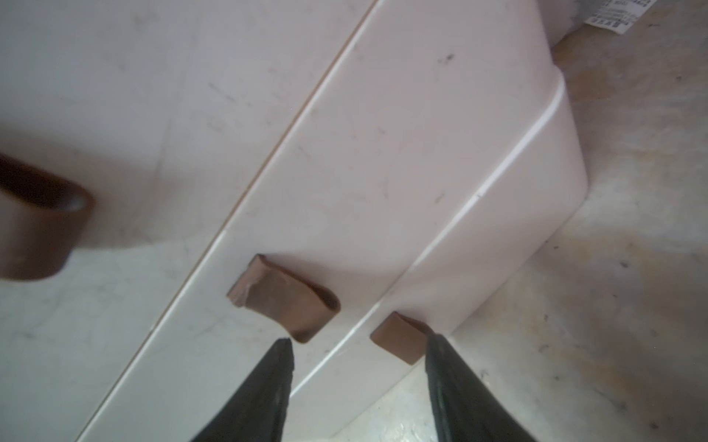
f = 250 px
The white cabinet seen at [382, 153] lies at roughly 7.6 cm from the camera.
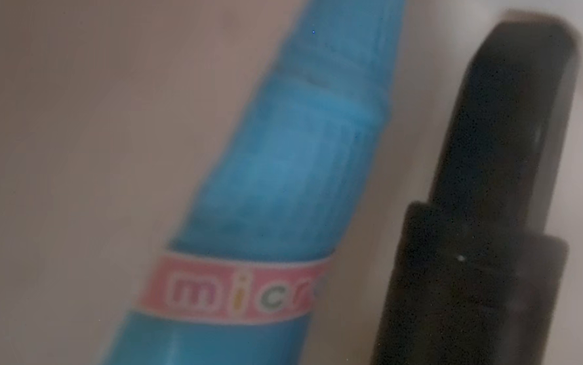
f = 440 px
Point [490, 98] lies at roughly 7.6 cm from the camera.
